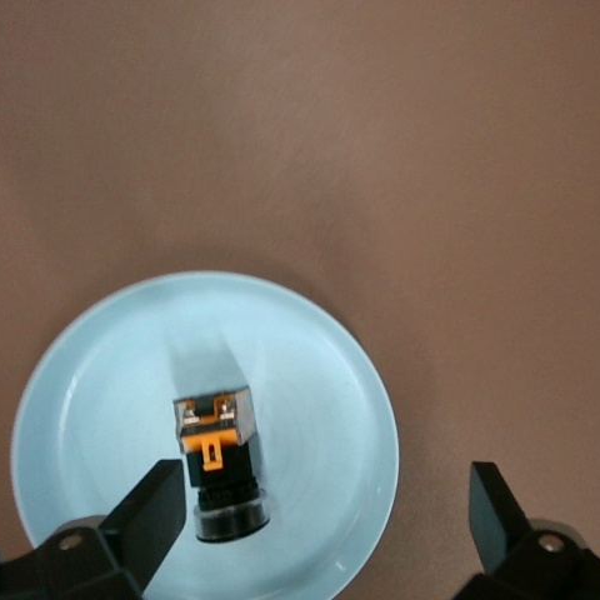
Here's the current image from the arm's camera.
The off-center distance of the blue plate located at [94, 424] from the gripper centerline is 4.8 inches left.
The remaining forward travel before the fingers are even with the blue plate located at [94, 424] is 3.1 inches.
